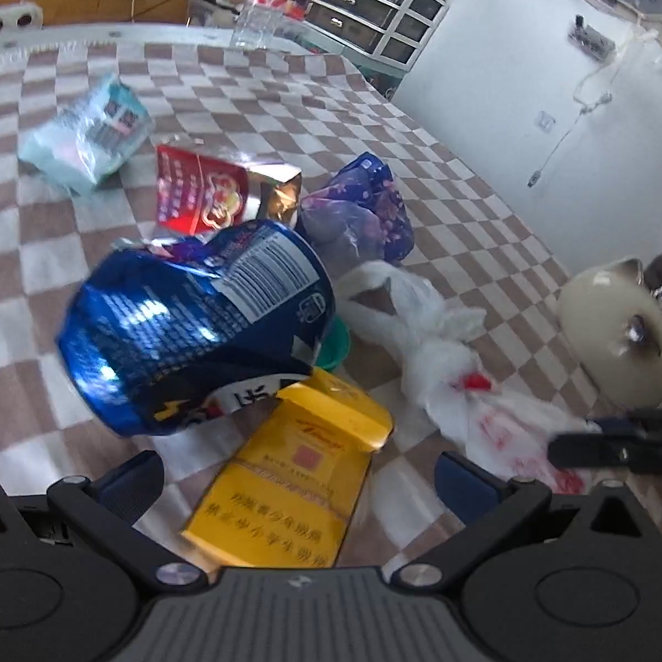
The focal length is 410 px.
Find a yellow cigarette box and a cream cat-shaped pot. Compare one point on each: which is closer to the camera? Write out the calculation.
Yellow cigarette box: at (294, 486), depth ≈ 14.6 cm
Cream cat-shaped pot: at (624, 332), depth ≈ 30.8 cm
Depths: 14.6 < 30.8
Answer: yellow cigarette box
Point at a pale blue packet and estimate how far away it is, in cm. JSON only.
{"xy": [91, 133], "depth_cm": 21.6}
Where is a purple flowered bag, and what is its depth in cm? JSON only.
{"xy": [360, 211], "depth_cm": 21.9}
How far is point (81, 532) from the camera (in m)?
0.069
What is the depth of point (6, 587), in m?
0.044
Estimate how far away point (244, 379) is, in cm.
14.5
